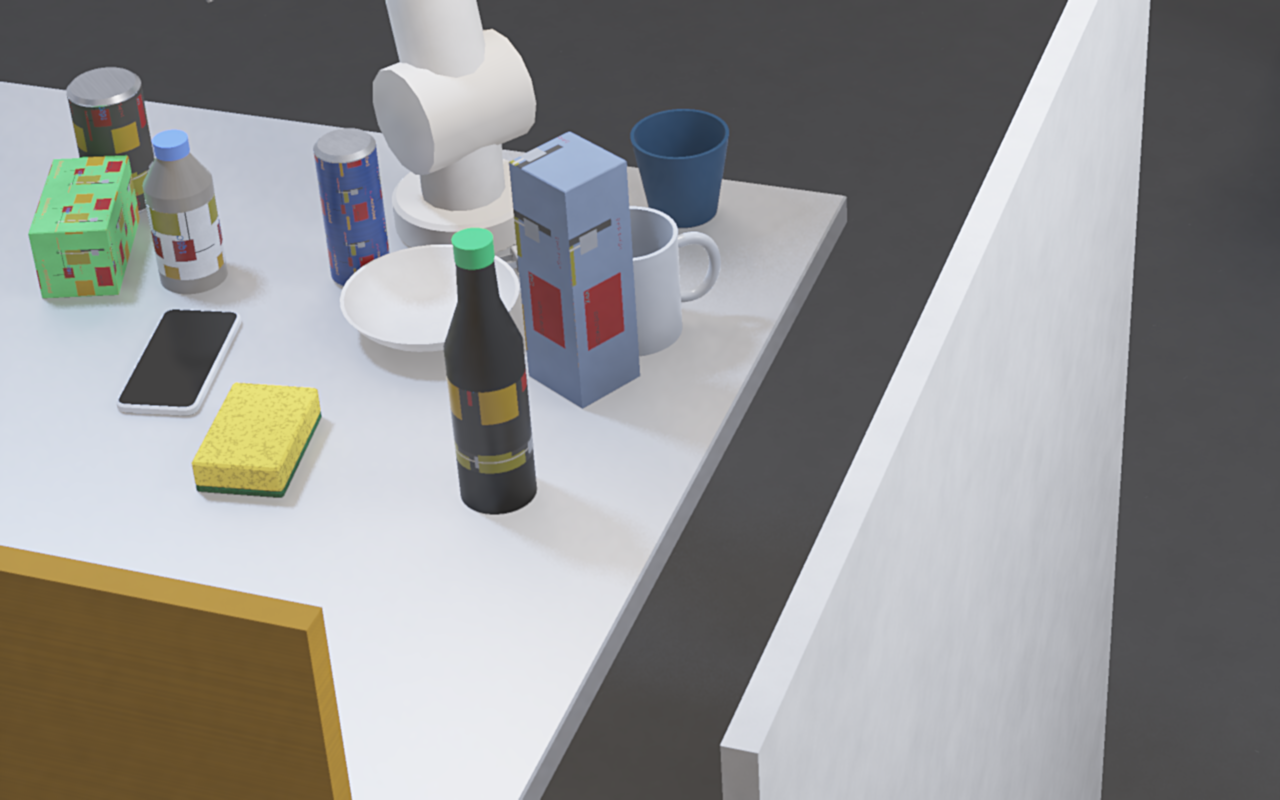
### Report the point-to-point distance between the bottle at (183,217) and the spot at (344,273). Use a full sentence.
From the bottle at (183,217) to the spot at (344,273) it is 0.14 m.

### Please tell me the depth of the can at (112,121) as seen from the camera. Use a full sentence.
Looking through the camera, the can at (112,121) is about 2.42 m away.

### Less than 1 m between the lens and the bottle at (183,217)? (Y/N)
N

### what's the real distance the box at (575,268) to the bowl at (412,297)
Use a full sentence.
Measured point to point, the box at (575,268) and the bowl at (412,297) are 0.26 m apart.

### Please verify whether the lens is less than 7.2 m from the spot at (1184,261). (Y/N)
Y

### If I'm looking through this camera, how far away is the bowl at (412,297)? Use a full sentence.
The bowl at (412,297) appears at a camera distance of 2.34 m.

